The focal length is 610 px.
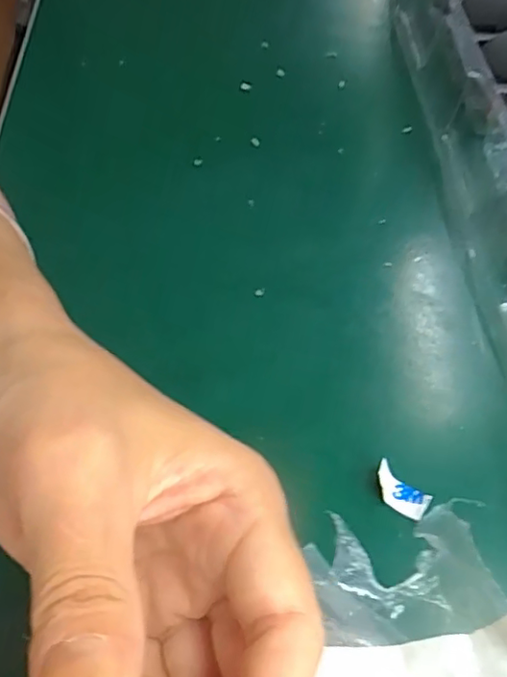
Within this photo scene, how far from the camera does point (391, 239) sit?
303 millimetres

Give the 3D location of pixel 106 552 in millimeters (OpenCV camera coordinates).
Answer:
(-29, 43, 116)

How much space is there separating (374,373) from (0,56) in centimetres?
140.8

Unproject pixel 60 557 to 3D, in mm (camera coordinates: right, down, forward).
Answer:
(-37, 42, 112)

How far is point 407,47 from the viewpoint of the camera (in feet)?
1.332

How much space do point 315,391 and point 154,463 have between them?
0.421 feet

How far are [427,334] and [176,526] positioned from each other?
0.515 feet

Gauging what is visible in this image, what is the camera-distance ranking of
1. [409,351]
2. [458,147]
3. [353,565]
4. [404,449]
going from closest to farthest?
1. [353,565]
2. [404,449]
3. [409,351]
4. [458,147]

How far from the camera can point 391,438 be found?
0.783 feet

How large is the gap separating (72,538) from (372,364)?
0.563ft

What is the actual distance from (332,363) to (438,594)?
0.121 metres

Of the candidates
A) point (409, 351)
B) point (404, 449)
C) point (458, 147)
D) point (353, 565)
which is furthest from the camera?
point (458, 147)

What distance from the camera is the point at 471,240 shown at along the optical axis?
290 millimetres

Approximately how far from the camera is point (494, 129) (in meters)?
0.335

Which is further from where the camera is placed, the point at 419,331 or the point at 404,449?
the point at 419,331

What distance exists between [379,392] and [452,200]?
109mm

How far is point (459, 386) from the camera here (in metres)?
0.253

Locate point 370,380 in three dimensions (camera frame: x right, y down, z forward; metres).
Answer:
(0.050, 0.019, 0.257)

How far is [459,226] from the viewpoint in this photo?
297mm

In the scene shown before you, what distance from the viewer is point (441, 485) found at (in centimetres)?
23.2

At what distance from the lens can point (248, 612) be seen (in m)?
0.128

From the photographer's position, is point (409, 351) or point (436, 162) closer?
point (409, 351)

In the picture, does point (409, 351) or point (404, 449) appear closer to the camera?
point (404, 449)
